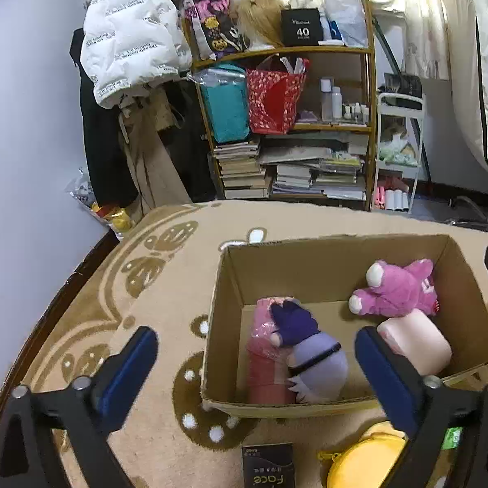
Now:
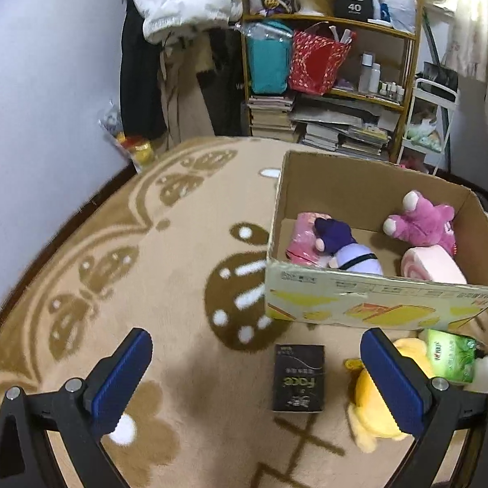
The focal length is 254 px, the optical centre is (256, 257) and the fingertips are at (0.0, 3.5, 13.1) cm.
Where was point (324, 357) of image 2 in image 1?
[292, 455]
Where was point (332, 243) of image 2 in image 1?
[291, 337]
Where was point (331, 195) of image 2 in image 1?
[286, 277]
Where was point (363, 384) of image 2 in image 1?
[333, 478]
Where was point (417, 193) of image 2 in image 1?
[382, 264]
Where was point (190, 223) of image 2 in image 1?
[154, 318]
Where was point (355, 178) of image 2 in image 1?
[307, 260]
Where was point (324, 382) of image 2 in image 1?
[294, 477]
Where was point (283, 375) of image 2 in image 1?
[252, 475]
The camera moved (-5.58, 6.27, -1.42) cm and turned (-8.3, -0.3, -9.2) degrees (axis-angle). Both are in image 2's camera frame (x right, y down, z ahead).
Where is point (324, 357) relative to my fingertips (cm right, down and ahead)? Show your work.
In image 1: (292, 455)
Lens distortion: too large to triangulate
Estimated depth ≈ 21.6 cm
Right of the camera ≈ 6.3 cm
Down from the camera ≈ 9.3 cm
Offset = (right, down, depth) - fingertips = (6.3, 9.3, 21.6) - (0.0, 3.5, 13.1) = (6.3, 5.8, 8.5) cm
Would the fingertips close on that exact spot? no
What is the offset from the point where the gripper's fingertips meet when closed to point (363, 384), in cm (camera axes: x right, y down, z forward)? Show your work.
In image 1: (333, 478)
Lens distortion: too large to triangulate
Estimated depth ≈ 18.8 cm
Right of the camera ≈ 9.4 cm
Down from the camera ≈ 11.1 cm
Offset = (right, down, depth) - fingertips = (9.4, 11.1, 18.8) - (0.0, 3.5, 13.1) = (9.4, 7.6, 5.7) cm
Would the fingertips close on that exact spot? no
